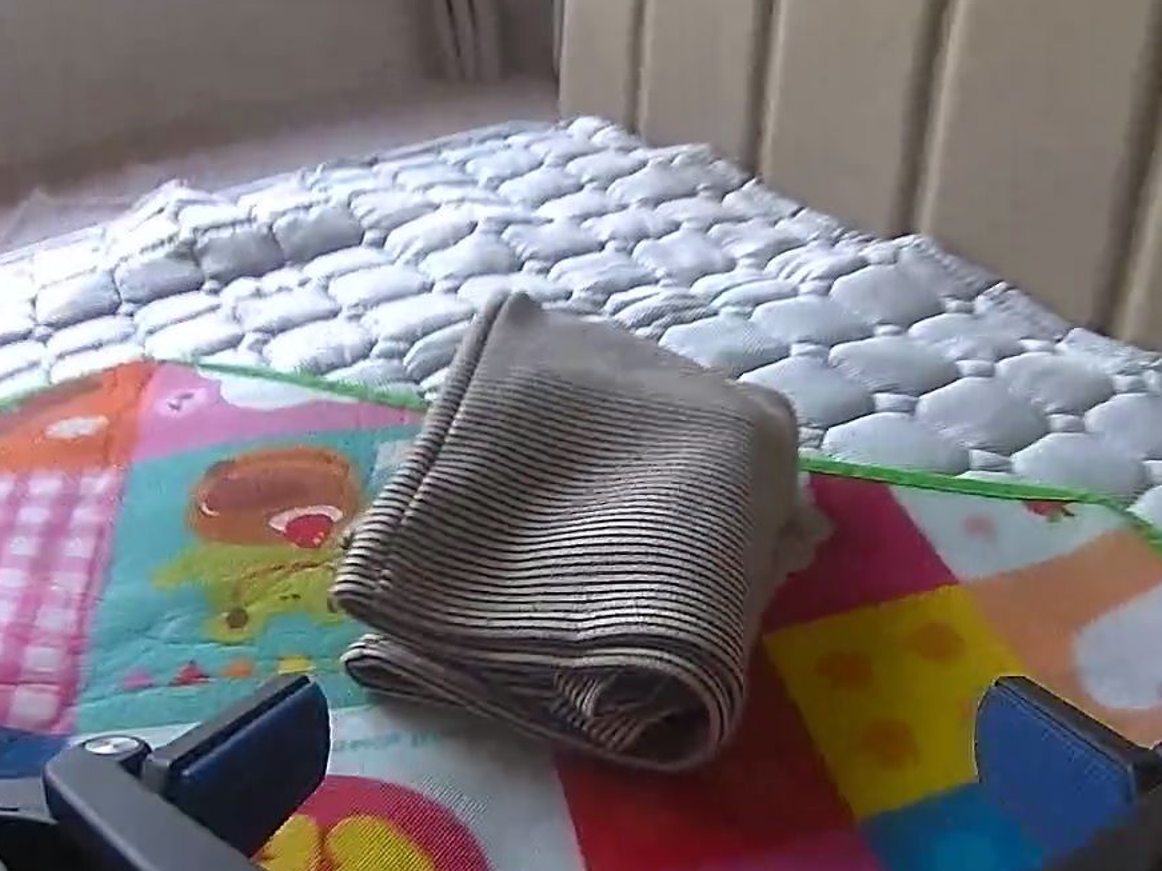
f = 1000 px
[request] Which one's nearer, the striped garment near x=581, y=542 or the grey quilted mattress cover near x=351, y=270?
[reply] the striped garment
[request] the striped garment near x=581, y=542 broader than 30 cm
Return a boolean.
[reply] false
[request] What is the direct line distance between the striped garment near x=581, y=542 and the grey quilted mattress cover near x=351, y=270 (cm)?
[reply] roughly 44.2 cm
